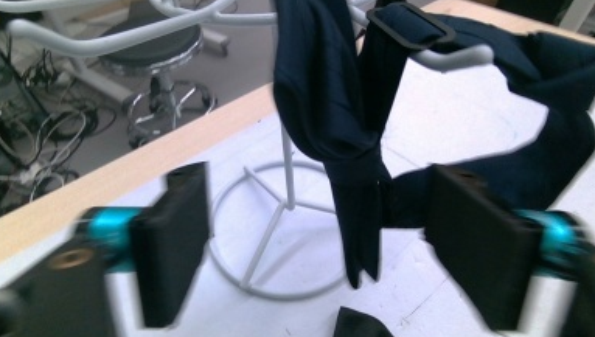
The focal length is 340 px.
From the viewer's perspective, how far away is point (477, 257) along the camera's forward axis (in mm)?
81

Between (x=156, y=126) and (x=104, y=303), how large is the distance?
4.415 feet

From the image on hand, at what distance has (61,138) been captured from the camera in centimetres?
130.7

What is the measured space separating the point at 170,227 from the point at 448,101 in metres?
0.39

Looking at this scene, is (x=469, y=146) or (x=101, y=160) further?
(x=101, y=160)

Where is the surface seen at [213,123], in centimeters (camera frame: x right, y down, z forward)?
(-10.2, -5.5, 40.5)

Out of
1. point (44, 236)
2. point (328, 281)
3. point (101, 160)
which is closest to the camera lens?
point (328, 281)

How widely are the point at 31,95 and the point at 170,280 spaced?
1607 mm

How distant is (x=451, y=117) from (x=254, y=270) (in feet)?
0.90

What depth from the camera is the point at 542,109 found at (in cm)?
38.6

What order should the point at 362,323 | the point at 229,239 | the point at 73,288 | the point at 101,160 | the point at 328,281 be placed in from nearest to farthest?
the point at 73,288
the point at 362,323
the point at 328,281
the point at 229,239
the point at 101,160

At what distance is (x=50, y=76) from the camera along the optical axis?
1.56 m

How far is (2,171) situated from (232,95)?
898mm

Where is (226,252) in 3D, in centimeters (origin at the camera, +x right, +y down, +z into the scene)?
(-5.8, 6.8, 27.3)

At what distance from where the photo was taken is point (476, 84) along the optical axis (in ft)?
1.38

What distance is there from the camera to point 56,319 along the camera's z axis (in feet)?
0.18

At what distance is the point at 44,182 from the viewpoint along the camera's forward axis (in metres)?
1.15

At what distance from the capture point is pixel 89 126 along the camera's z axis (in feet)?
4.47

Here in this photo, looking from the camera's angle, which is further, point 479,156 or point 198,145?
point 198,145

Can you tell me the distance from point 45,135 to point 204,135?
4.201ft

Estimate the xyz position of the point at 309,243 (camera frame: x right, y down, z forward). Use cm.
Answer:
(1.0, 6.1, 27.8)

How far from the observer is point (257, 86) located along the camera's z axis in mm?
1538

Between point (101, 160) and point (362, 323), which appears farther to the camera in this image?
point (101, 160)
